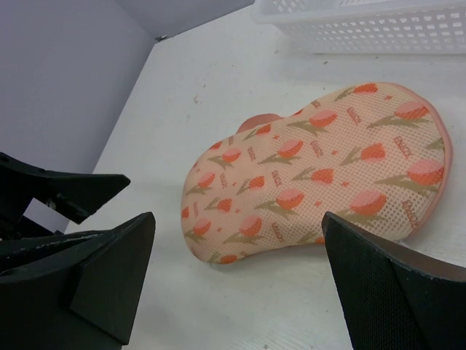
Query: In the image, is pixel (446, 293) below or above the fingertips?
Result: below
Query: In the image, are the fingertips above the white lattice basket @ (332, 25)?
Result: no
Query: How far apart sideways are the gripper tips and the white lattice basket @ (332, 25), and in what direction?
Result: 10.8 cm right
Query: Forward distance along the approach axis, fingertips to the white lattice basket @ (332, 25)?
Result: 26.0 cm
